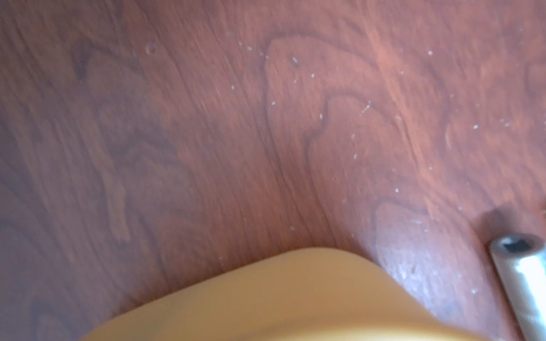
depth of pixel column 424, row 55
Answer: 0.09 metres
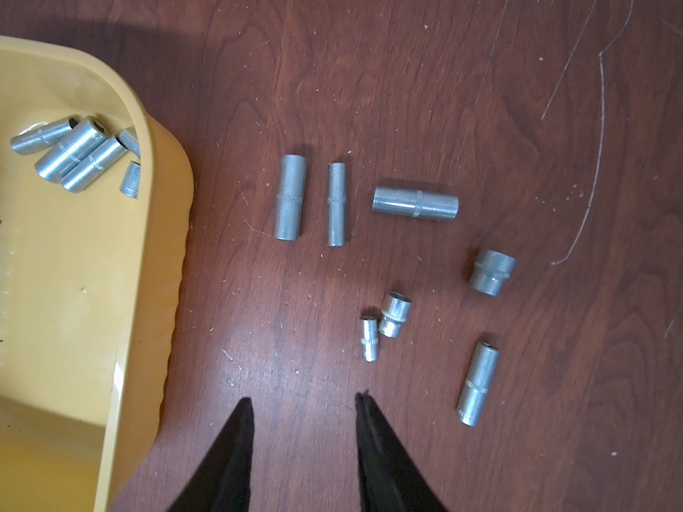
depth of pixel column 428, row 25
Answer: 0.18 metres
